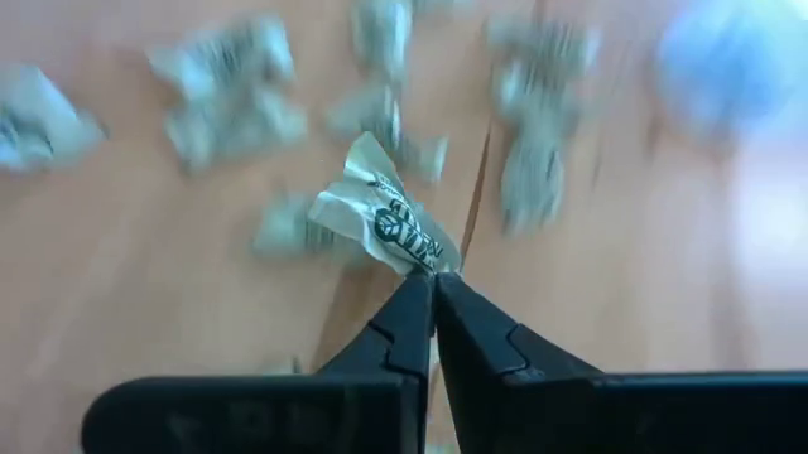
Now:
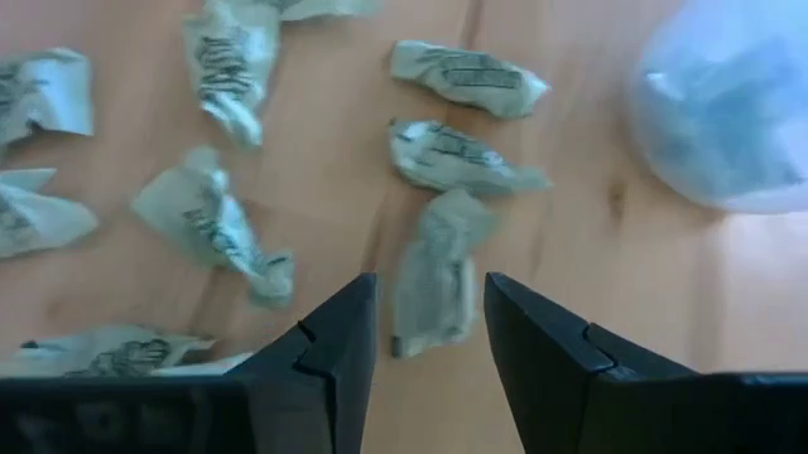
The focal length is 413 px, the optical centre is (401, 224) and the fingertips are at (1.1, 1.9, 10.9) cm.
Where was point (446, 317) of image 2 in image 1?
[542, 201]
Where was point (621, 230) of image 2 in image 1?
[654, 161]
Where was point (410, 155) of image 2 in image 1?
[509, 92]
